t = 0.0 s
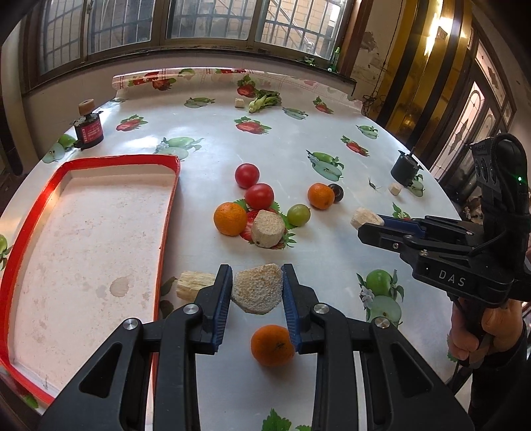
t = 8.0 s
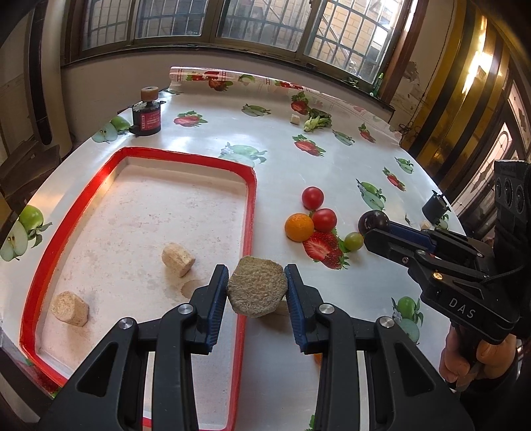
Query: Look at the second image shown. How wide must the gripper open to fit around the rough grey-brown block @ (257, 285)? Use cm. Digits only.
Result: 3.0
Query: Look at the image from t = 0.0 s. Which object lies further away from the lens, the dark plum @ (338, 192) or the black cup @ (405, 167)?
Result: black cup
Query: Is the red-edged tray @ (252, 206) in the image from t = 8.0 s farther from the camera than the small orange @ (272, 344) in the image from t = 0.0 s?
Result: yep
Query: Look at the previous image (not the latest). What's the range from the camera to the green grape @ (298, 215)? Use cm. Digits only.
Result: 22.9
